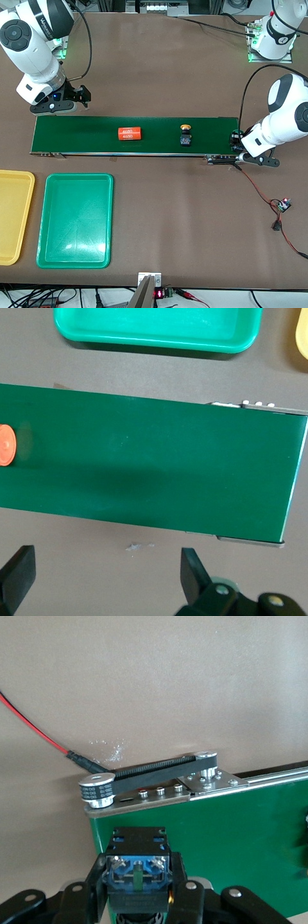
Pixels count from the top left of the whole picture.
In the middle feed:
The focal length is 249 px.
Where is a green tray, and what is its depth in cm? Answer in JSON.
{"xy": [157, 324], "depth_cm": 32.5}
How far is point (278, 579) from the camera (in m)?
0.375
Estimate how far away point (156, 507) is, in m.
0.293
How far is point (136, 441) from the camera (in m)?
0.282
